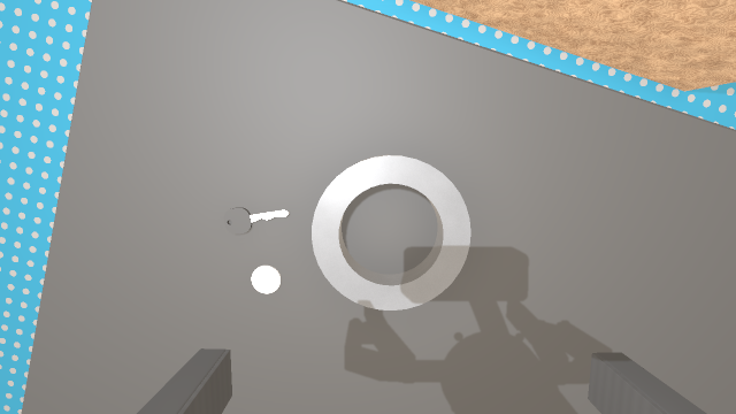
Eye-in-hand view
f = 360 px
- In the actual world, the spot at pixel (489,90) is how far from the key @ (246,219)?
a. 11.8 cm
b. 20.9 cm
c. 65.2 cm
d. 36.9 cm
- b
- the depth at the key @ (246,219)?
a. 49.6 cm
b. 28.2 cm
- b
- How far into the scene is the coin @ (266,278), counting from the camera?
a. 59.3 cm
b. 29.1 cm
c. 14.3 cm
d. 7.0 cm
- b
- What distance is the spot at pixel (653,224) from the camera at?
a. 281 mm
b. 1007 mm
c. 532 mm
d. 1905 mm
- a
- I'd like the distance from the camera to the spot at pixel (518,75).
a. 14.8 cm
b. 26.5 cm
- b
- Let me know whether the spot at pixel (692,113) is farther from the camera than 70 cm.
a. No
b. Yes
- b
